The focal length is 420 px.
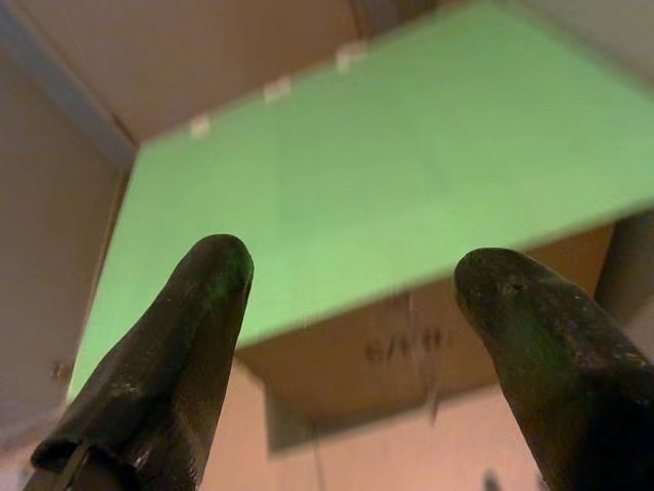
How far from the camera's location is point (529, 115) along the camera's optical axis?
16.78 inches

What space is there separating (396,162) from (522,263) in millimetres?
379

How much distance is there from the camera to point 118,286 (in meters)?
0.484

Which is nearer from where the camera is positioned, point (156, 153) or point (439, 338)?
point (439, 338)

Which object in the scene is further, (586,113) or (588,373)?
(586,113)

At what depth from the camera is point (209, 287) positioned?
2.98 inches

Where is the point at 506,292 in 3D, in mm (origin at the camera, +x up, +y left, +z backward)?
(-9, -35, -79)

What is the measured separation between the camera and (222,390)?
78 mm

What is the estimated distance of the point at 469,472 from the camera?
2.231 feet

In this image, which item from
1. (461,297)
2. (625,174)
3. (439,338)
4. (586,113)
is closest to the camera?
(461,297)

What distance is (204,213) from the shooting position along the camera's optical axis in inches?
20.20

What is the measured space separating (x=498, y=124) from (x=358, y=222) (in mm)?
188

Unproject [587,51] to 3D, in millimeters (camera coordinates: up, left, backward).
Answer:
(222, -301, -461)

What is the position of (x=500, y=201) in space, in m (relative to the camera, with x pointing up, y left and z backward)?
(0.040, -0.160, -0.372)

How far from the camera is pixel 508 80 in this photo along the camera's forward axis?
1.550ft

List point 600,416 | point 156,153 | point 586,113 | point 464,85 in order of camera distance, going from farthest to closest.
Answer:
point 156,153, point 464,85, point 586,113, point 600,416

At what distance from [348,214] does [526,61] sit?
0.293 metres

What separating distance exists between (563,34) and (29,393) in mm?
1162

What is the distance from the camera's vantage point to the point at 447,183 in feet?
1.329

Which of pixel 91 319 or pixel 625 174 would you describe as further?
pixel 91 319

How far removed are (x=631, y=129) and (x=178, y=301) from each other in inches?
17.65

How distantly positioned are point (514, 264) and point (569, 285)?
0.49 inches

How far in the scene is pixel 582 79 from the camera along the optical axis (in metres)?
0.433
